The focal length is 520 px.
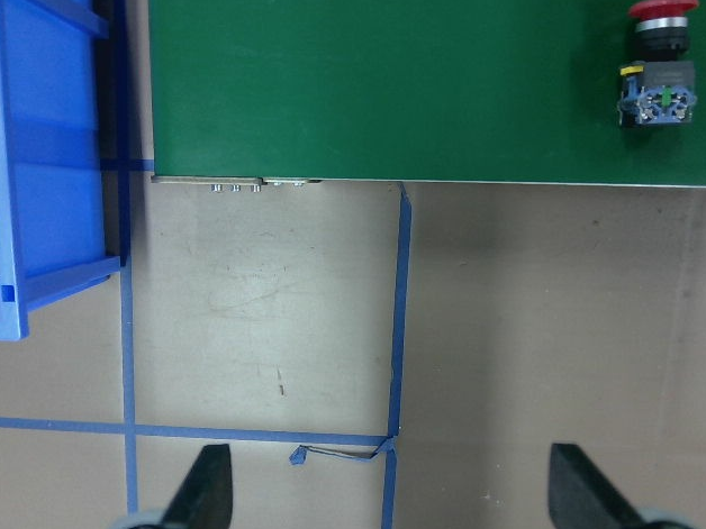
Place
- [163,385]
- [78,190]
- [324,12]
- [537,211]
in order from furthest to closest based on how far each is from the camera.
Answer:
[163,385], [537,211], [78,190], [324,12]

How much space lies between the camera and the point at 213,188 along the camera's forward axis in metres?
0.435

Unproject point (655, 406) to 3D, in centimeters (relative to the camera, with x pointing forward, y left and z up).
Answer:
(46.2, -27.0, -12.6)

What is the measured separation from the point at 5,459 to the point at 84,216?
0.844 ft

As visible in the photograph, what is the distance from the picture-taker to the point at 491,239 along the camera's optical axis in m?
0.444

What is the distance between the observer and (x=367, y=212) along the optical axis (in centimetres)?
44.3

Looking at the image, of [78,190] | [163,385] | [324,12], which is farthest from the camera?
[163,385]

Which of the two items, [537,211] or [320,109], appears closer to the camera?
[320,109]

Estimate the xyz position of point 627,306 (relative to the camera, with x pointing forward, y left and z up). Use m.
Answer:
(0.450, -0.238, -0.036)

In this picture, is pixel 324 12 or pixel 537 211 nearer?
pixel 324 12

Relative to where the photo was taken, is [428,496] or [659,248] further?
[428,496]

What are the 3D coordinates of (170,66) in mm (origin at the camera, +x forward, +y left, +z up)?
(359, 126, 136)

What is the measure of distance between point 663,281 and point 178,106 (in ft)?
1.366

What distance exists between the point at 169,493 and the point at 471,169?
0.397m

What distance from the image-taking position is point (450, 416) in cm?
46.7

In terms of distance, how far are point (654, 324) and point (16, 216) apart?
493 millimetres

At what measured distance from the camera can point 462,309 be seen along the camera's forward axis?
0.453 m

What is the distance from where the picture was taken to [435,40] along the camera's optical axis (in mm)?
354

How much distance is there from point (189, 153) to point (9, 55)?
117 millimetres

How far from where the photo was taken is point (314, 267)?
451mm

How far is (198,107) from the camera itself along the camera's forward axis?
363 mm

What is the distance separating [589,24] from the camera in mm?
353

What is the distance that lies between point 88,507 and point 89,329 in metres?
0.173
